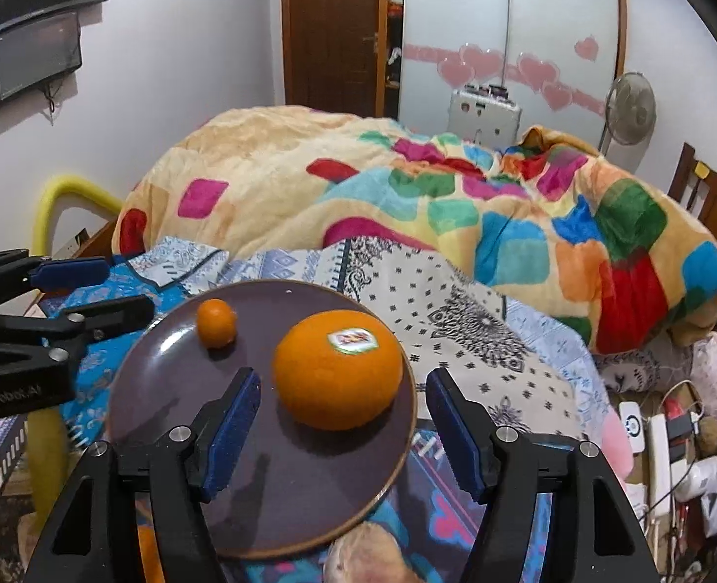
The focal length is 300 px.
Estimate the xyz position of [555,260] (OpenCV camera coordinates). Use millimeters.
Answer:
(281, -45, 365)

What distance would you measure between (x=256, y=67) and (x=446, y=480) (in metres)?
2.59

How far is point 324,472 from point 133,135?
5.110ft

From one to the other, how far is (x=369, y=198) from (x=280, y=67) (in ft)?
8.10

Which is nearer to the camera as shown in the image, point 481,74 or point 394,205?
point 394,205

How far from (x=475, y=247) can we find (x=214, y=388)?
0.35 metres

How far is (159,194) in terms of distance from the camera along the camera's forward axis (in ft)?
1.62

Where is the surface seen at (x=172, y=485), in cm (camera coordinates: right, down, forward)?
(-4.2, 4.4, 4.9)

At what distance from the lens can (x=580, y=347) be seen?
1.052 feet

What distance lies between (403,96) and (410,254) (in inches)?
66.10

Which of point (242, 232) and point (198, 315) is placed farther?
point (242, 232)

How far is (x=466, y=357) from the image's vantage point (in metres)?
0.20

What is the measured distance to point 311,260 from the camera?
347mm

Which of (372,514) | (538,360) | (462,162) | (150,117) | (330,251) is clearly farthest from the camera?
(150,117)

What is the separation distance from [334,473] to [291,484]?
2.4 cm

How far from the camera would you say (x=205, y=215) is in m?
0.43

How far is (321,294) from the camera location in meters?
0.22

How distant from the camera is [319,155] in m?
0.53

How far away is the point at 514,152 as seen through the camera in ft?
2.65

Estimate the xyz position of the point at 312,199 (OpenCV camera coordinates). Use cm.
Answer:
(-6.8, -13.7, 43.6)

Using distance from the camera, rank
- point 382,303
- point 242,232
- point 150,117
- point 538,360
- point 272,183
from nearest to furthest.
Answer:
1. point 538,360
2. point 382,303
3. point 242,232
4. point 272,183
5. point 150,117

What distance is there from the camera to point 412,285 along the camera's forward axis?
0.30 metres

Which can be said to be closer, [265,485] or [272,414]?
[265,485]
